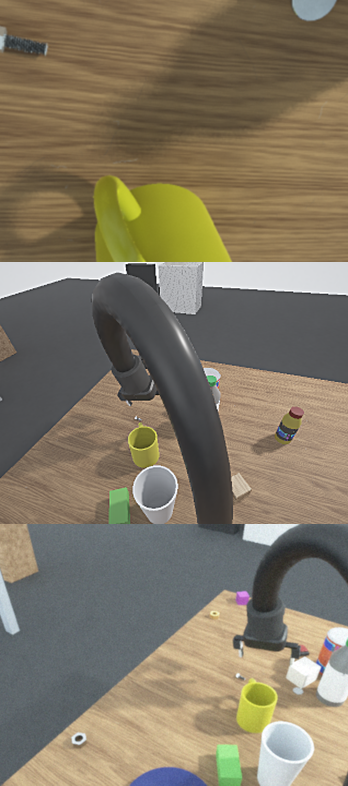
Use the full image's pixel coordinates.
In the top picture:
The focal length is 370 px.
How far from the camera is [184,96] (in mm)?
186

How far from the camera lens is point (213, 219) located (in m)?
0.23

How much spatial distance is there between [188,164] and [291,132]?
60mm

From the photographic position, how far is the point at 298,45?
18.8 centimetres

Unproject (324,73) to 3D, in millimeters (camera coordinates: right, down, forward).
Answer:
(78, -30, 198)

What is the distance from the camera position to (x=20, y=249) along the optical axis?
20.5 centimetres

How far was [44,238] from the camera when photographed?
0.673ft

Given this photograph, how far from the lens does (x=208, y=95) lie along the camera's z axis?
0.19 m

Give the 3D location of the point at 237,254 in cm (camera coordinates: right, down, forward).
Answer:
(4.1, 8.1, 24.5)

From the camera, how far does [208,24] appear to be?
0.17 m

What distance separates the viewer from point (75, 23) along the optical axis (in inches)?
6.21

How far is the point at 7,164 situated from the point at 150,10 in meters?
0.10
